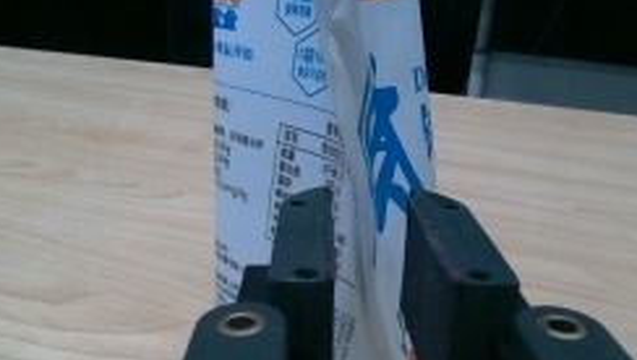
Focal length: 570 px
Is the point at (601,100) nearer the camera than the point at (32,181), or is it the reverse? point at (32,181)
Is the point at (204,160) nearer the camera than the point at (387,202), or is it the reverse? point at (387,202)
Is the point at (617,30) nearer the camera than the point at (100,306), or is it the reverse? point at (100,306)
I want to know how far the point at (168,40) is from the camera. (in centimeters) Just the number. 153.5
